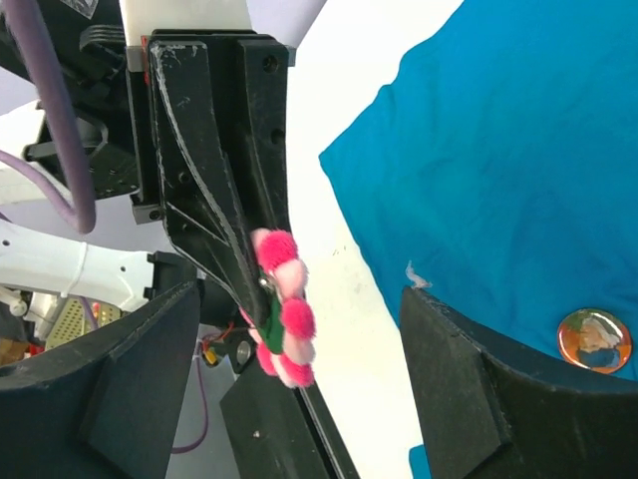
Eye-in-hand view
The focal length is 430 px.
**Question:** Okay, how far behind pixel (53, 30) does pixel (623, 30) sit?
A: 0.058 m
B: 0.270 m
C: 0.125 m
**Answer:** C

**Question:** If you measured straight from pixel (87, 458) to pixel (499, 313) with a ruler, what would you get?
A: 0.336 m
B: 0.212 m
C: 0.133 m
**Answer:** A

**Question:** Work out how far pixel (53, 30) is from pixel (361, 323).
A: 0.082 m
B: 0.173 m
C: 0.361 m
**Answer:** C

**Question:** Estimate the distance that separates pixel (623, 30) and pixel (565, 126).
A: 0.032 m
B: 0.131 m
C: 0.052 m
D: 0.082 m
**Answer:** D

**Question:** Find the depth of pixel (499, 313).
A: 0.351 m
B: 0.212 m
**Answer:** A

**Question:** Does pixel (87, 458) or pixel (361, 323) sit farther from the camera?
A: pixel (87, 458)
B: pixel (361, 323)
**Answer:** B

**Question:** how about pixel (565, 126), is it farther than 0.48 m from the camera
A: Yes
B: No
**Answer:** B

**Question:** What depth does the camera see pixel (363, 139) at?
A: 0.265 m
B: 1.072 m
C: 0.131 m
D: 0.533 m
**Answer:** D

